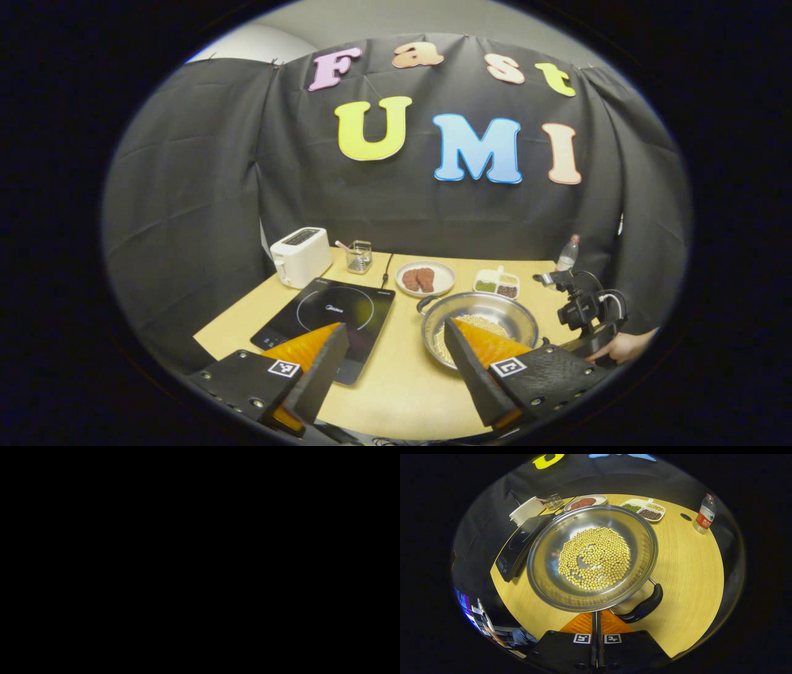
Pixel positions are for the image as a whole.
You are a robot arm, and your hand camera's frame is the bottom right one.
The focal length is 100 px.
(1) Would you say the black induction cooktop located at (518, 542) or the steel pot located at (547, 570) is farther from the camera?
Solution: the black induction cooktop
(2) Estimate how far from the lens the surface at (534, 609) is. Use mm. Roughly is fine.
Solution: 215 mm
(3) the surface at (526, 504) further than 880 mm from cam
True or false?
Solution: false
(4) Is the surface at (599, 552) more in the foreground than the surface at (574, 624)? True or false?
Solution: false
(5) Camera-to-surface at (559, 561) range (mm)? Roughly is fine.
Solution: 211 mm
(6) Depth reading at the surface at (579, 525) (mm)? Roughly is fine.
Solution: 223 mm
